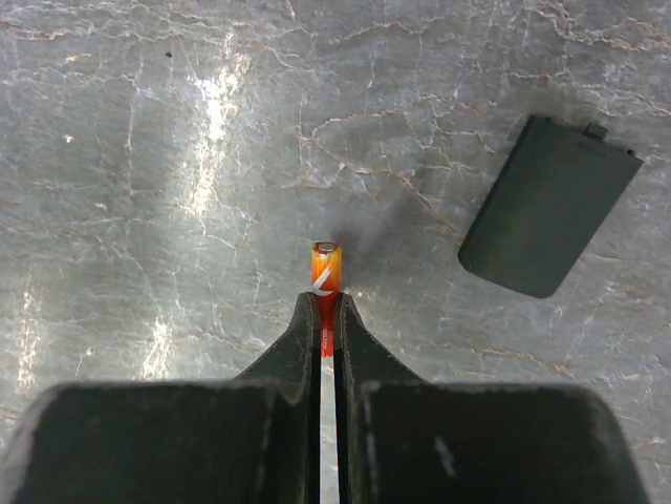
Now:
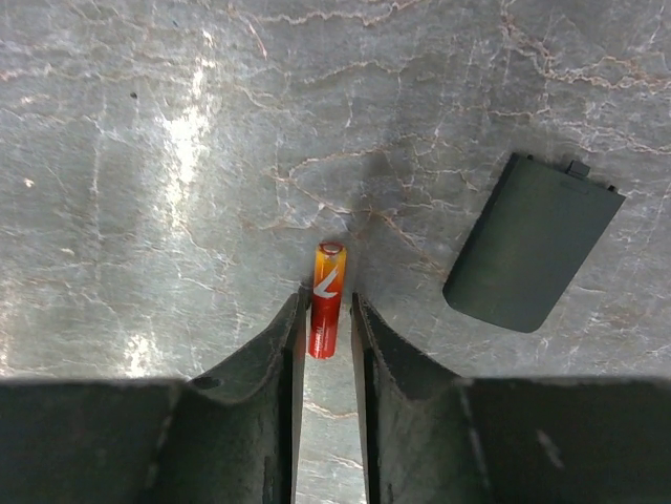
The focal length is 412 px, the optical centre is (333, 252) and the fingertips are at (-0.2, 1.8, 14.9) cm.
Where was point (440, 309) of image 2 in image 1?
[455, 273]
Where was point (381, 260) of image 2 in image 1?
[397, 222]
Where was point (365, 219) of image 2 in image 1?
[384, 180]
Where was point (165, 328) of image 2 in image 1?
[188, 284]
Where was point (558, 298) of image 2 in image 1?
[572, 266]
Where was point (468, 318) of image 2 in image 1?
[482, 283]
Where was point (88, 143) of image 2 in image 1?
[125, 101]
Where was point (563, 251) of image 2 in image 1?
[579, 216]
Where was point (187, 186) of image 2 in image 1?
[214, 144]
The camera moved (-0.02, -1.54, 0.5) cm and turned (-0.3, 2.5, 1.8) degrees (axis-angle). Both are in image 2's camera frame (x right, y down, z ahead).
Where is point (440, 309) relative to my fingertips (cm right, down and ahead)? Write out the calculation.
In image 1: (455, 273)
Lens distortion: small
Without the rotation = (455, 273) rotated by (0.3, -2.5, -1.8) degrees = (436, 267)
Shift in y = 267 − 309 = -42 px
Pixels from centre = 267 − 252 = 15 px
Depth = (focal length × move down − pixels from centre × move ahead) / shift = (412 × (-1.54) − 15 × 0.5) / (-42) = (-634.48 − 7.5) / (-42) = -641.98 / (-42) = 15.3 cm
Right of the camera = (x − centre x) × depth / focal length = (440 − 333) × 15.3 / 412 = 4.0 cm
Down from the camera = (y − centre y) × depth / focal length = (309 − 252) × 15.3 / 412 = 2.1 cm
Offset = (right, down, depth) − fingertips = (4.0, 2.1, 15.3) − (-0.2, 1.8, 14.9) = (4.2, 0.3, 0.4) cm
Between the fingers? maybe
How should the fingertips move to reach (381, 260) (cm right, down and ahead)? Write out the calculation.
In image 1: (397, 222)
Lens distortion: small
Without the rotation = (397, 222) rotated by (0.3, -2.5, -1.8) degrees = (378, 218)
Shift in y = 218 − 260 = -42 px
Pixels from centre = 218 − 252 = -34 px
Depth = (focal length × move down − pixels from centre × move ahead) / shift = (412 × (-1.54) − (-34) × 0.5) / (-42) = (-634.48 − (-17)) / (-42) = -617.48 / (-42) = 14.7 cm
Right of the camera = (x − centre x) × depth / focal length = (381 − 333) × 14.7 / 412 = 1.7 cm
Down from the camera = (y − centre y) × depth / focal length = (260 − 252) × 14.7 / 412 = 0.3 cm
Offset = (right, down, depth) − fingertips = (1.7, 0.3, 14.7) − (-0.2, 1.8, 14.9) = (1.9, -1.5, -0.2) cm
Between the fingers? maybe
